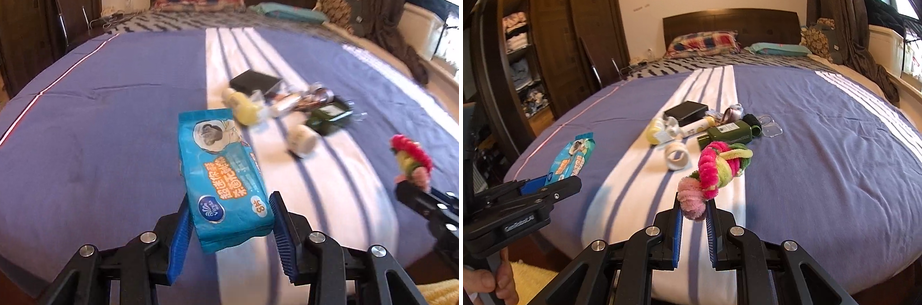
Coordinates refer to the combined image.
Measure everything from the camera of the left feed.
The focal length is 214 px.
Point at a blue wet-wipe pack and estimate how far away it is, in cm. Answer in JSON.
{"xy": [220, 171], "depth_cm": 12.3}
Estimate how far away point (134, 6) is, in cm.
148.6
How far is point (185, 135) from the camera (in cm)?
14.0
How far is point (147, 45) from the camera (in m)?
0.581
